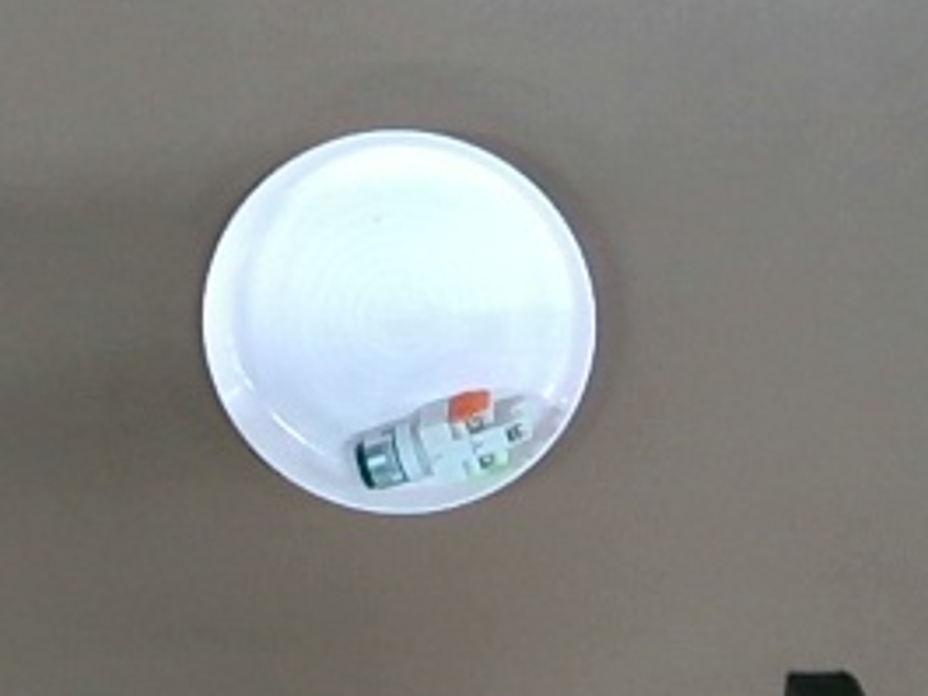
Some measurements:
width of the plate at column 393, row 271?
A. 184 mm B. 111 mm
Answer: A
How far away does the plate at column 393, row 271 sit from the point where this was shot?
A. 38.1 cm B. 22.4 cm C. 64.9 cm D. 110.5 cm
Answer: C
